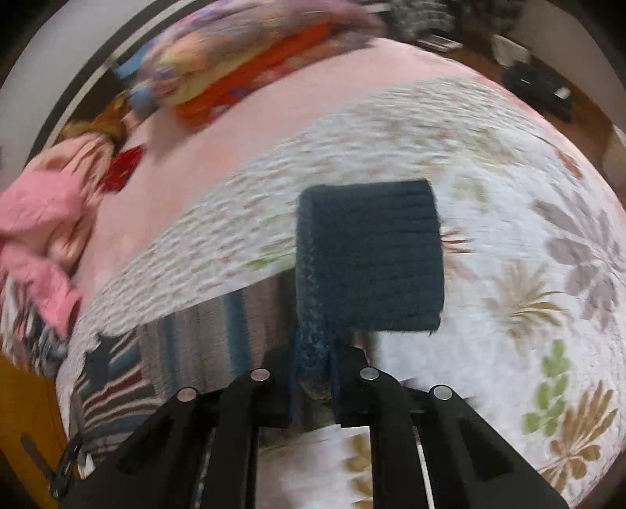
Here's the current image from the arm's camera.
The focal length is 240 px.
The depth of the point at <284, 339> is 8.0 inches.
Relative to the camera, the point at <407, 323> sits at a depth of 4.8 inches.
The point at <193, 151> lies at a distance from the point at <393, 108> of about 15.2 inches.
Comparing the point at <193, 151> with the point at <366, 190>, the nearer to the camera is the point at <366, 190>.
